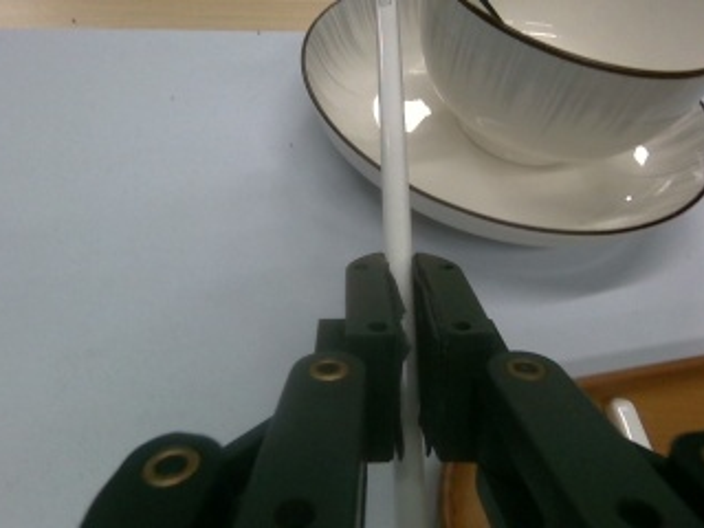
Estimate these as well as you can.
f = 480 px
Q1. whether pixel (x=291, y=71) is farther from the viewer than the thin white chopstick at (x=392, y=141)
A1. yes

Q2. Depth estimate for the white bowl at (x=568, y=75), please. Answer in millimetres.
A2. ~142 mm

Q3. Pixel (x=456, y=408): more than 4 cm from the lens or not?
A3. yes

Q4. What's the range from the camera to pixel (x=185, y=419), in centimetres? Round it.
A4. ~13 cm

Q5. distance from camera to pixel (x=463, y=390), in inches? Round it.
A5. ~3 in

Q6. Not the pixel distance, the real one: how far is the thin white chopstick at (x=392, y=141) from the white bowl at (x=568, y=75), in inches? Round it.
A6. ~3 in

